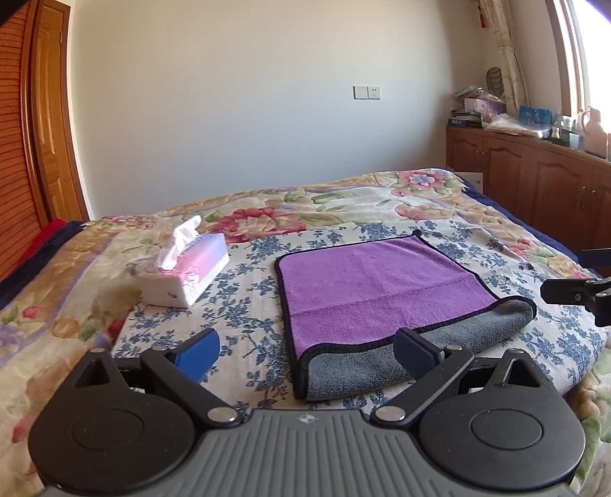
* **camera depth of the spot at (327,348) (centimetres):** 24.1
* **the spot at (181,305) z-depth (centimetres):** 35.8
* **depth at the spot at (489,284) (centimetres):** 34.6
